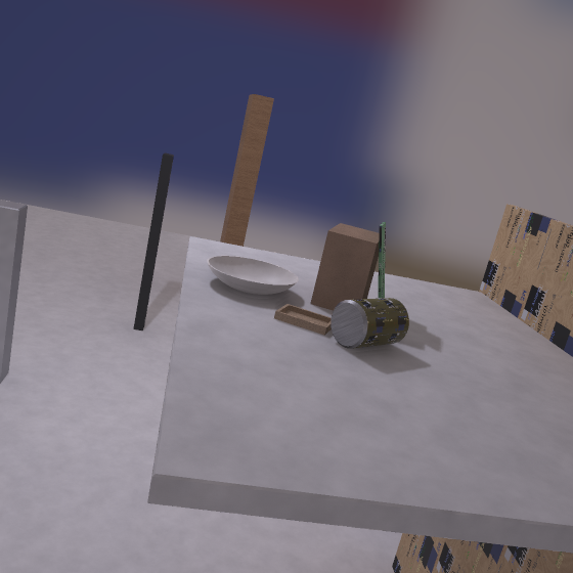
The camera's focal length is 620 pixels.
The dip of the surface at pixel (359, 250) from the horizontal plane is 90°.
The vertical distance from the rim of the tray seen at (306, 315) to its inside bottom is 0.3 in.
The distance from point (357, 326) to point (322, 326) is 3.0 in.
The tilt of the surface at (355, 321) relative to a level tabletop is 90°.
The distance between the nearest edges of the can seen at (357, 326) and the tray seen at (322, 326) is 0.5 in.
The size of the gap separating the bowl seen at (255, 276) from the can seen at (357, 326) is 5.7 in.
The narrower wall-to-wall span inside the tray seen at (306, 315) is 1.9 in.
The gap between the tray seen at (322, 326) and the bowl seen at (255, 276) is 1.6 in.
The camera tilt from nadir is 75°.
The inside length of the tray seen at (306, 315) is 3.1 in.
